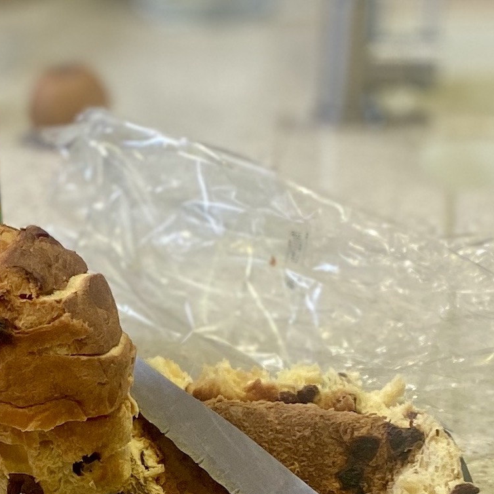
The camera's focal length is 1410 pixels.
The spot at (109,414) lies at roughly 550 millimetres from the camera.
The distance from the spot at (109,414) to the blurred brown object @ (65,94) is 605 millimetres.
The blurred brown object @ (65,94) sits 1108 millimetres from the camera.
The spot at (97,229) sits 801 millimetres from the camera.
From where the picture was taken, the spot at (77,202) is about 822 millimetres away.
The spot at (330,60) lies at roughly 1176 millimetres from the camera.
